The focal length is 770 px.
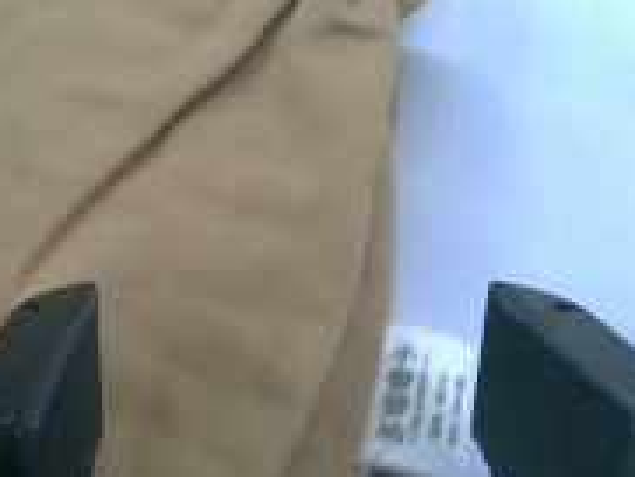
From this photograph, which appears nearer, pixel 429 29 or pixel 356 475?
pixel 356 475

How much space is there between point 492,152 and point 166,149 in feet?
0.222

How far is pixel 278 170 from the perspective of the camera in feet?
0.497

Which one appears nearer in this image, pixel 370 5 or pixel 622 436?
pixel 622 436

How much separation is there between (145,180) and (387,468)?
77 mm

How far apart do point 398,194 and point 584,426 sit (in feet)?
0.290

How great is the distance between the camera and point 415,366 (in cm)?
12.2

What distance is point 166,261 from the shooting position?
14.0 centimetres

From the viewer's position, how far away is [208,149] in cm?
16.0

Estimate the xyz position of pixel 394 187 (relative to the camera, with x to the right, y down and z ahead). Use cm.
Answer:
(1.5, -1.0, 15.4)

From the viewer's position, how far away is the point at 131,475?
4.33 inches

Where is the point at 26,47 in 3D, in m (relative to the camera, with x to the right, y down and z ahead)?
(-0.069, -0.046, 0.178)

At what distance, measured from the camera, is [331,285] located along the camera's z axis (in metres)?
0.127

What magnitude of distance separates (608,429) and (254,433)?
53 millimetres

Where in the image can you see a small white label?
(422, 412)

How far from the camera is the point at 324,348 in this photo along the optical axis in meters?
0.117

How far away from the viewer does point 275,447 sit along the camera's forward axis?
106 mm
